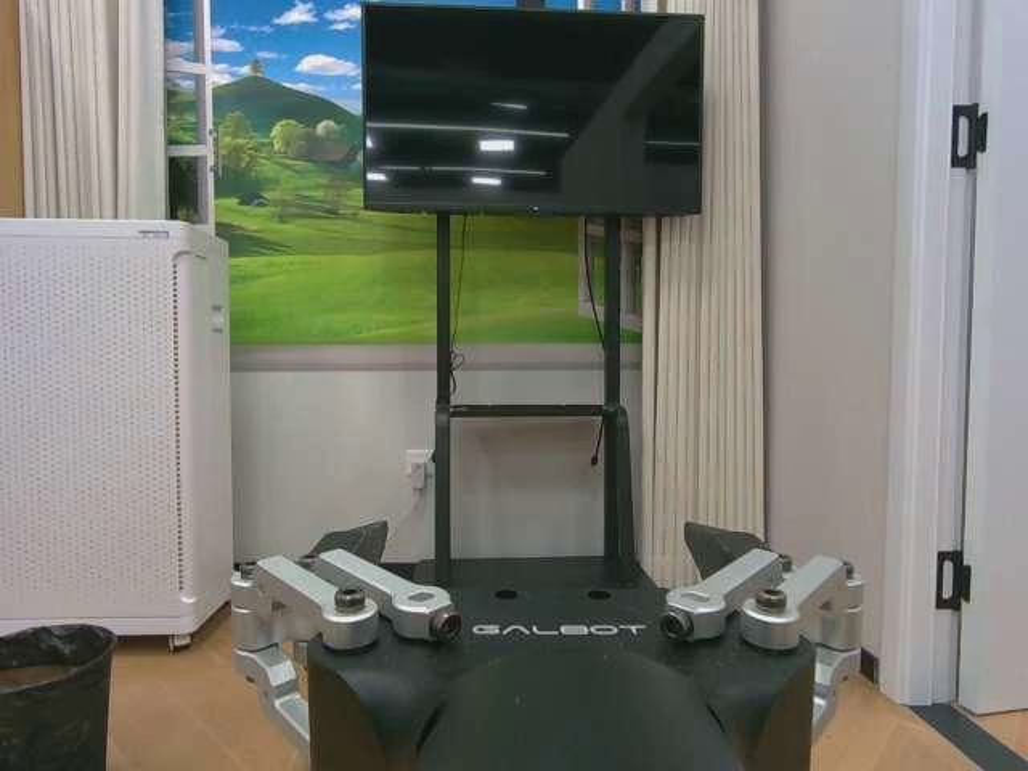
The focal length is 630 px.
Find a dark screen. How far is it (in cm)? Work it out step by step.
Position in the image: (530, 108)
Opposite edges: (363, 107), (700, 115)
Size in pixels = √((700 − 363)² + (115 − 107)²) = 337 px
Physical size ≈ 95.7 cm
Distance = focal length × physical size / size in pixels = 630 × 95.7 / 337 = 178.9 cm
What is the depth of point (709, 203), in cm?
189.7
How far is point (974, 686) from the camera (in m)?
1.29
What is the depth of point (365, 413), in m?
2.06
